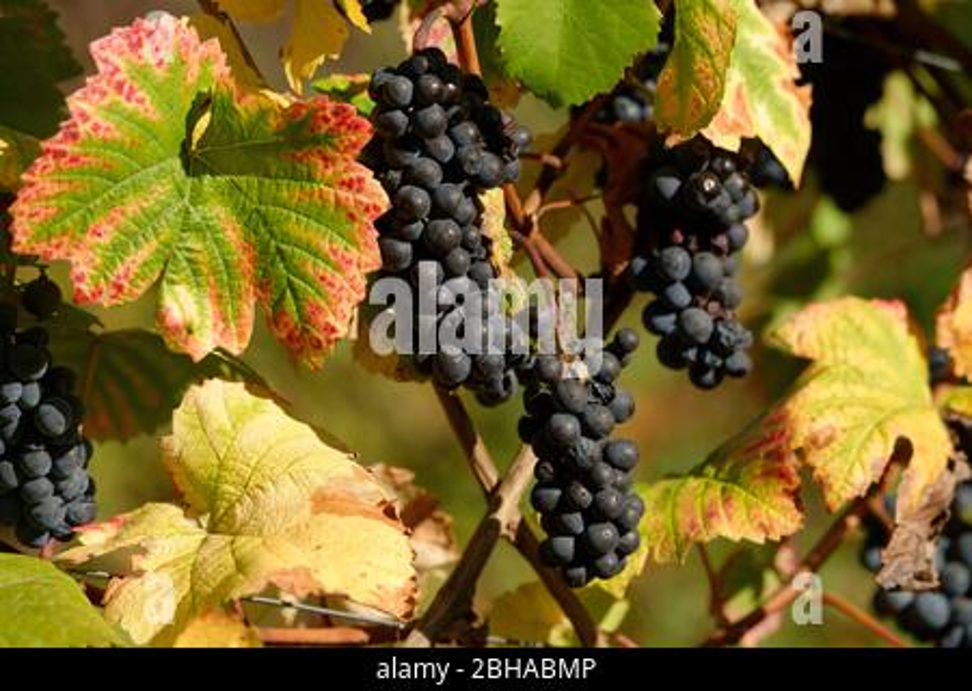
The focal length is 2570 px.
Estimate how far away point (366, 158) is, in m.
0.956
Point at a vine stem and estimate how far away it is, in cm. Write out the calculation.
Location: (519, 525)
Endpoints: (437, 387), (590, 644)
Apparent span = √((590 - 437)² + (644 - 387)²) = 299 px
True span ≈ 12.2 cm
Depth = focal length × true span / apparent span = 2570 × 12.2 / 299 = 104.9 cm
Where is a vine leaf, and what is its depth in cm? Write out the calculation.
Location: (206, 197)
Endpoints: (63, 128), (361, 279)
Apparent span = √((361 - 63)² + (279 - 128)²) = 334 px
True span ≈ 12.3 cm
Depth = focal length × true span / apparent span = 2570 × 12.3 / 334 = 94.6 cm
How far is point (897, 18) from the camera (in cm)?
136.9
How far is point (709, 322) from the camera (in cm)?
105.7
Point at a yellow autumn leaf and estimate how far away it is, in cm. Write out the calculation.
Location: (251, 523)
Endpoints: (61, 558), (389, 506)
Apparent span = √((389 - 61)² + (558 - 506)²) = 332 px
True span ≈ 12.3 cm
Depth = focal length × true span / apparent span = 2570 × 12.3 / 332 = 95.2 cm
